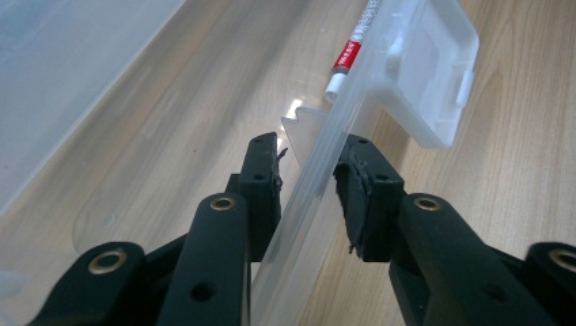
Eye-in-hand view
* **the spot at (0, 133) z-depth:** 26.9 centimeters.
* **the spot at (59, 216) ↔ the spot at (167, 256) distance:** 20.9 centimeters.
* **point-to-point distance the spot at (59, 97)–the spot at (0, 133):** 5.9 centimeters.
* **shallower of the spot at (260, 170) and the spot at (269, 23):** The spot at (260, 170).
